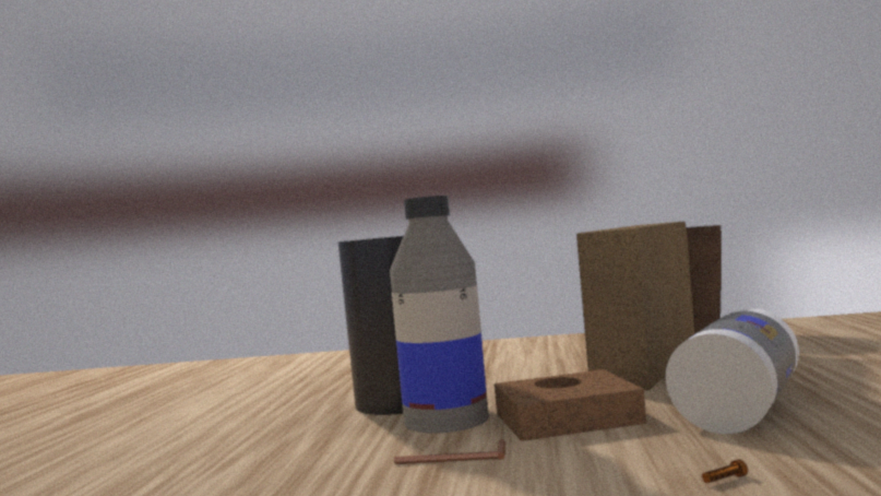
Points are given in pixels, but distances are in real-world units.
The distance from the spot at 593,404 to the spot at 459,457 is 8.9 centimetres.
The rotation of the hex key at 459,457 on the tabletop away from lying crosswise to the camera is 7 deg.
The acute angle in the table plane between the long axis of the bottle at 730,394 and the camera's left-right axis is 54 deg.
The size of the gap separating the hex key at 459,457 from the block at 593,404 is 1.0 centimetres.
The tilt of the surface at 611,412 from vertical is 0 deg.
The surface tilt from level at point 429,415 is 90 deg.
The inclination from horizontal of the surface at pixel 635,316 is 90 deg.
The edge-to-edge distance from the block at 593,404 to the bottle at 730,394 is 1.6 centimetres.
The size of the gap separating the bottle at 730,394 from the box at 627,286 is 3.7 centimetres.
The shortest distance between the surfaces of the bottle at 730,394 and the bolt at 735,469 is 5.5 centimetres.
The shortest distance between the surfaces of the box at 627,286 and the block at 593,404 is 2.7 centimetres.
